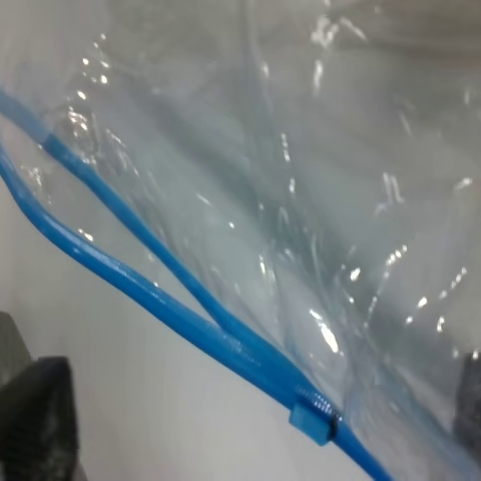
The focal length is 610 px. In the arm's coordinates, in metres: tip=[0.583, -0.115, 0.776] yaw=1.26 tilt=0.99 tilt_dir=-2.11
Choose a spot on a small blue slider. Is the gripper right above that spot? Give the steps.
Small blue slider: pixel (312, 422)
Spot straight below the gripper: (416, 344)
Error right in the picture ≈ -0.008 m
Error up in the picture ≈ -0.016 m
Picture right, in the arm's axes = (cos(yaw), sin(yaw)) = (cos(1.26), sin(1.26)) = (0.306, 0.952)
Picture up, in the arm's axes = (-sin(yaw), cos(yaw)) = (-0.952, 0.306)
Move = error right × picture right + error up × picture up = -0.008 × (0.306, 0.952) + (-0.016) × (-0.952, 0.306) = (0.013, -0.013) m
New position = tip + move = (0.583, -0.115) + (0.013, -0.013) = (0.596, -0.128) m
Length of the move = √(0.013² + (-0.013)²) = 0.018 m
Lined up (within 0.02 m)? 0.018 < 0.02, so yes
